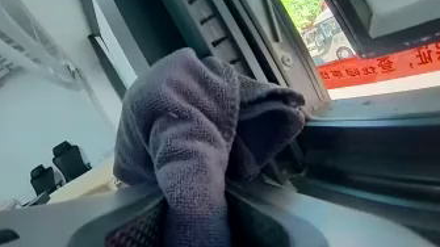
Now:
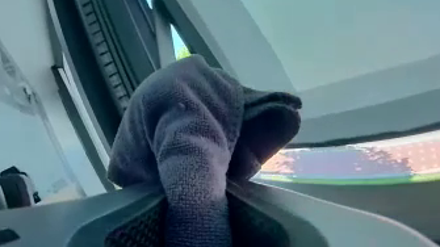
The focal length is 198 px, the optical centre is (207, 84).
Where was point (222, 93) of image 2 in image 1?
moved
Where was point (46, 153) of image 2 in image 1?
[95, 125]
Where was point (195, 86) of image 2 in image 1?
moved
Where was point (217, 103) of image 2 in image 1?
moved
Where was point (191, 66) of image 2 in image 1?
moved
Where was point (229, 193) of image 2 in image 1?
on the gripper
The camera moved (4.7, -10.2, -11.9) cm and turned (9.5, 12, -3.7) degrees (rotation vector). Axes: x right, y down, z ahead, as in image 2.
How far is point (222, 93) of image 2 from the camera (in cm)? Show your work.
In image 1: it moved, so can't triangulate
Estimated depth ~ 9.9 cm
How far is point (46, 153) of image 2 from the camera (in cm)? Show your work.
In image 1: (95, 125)
Lens distortion: too large to triangulate
Estimated depth ~ 275.0 cm
